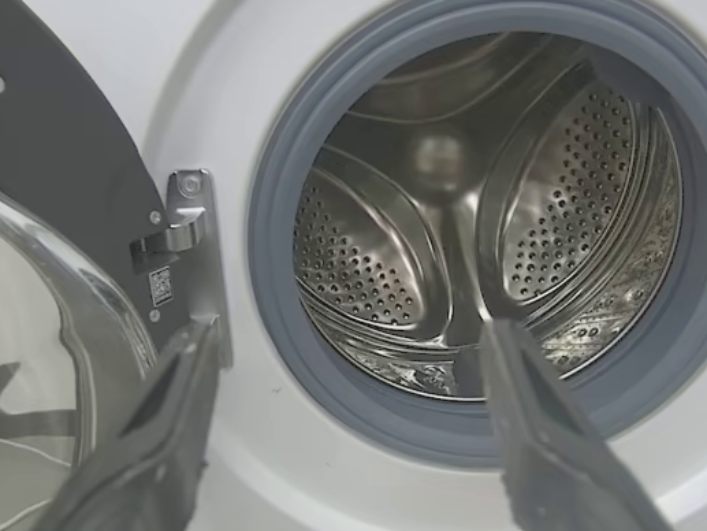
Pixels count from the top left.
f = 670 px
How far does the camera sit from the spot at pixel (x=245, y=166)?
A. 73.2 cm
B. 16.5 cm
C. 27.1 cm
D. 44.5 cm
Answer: D.
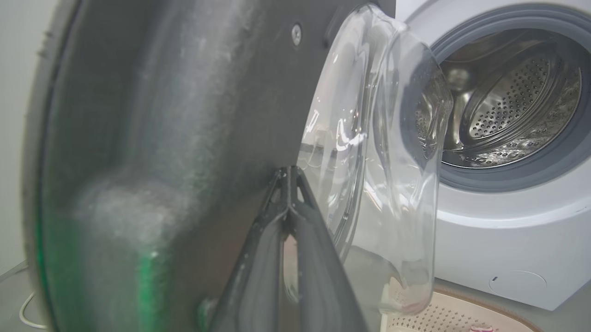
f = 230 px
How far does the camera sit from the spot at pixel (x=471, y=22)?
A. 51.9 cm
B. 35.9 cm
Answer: B.
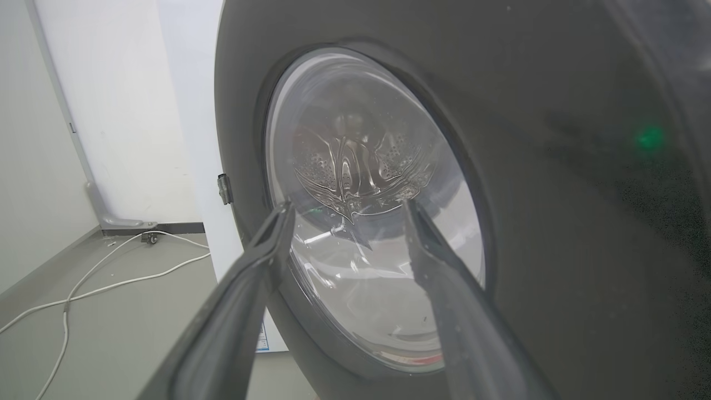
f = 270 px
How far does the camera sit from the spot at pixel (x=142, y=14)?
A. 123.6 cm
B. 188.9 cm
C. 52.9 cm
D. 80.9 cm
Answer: D.
